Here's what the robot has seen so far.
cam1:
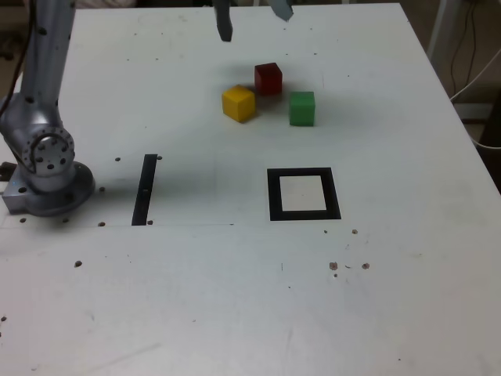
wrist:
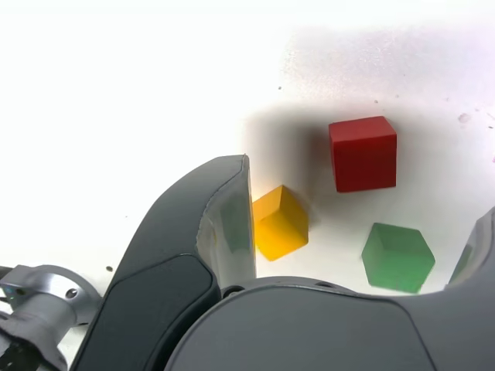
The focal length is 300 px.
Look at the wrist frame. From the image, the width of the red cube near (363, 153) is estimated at 4.1 cm.
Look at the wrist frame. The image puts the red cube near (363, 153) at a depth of 19.9 cm.
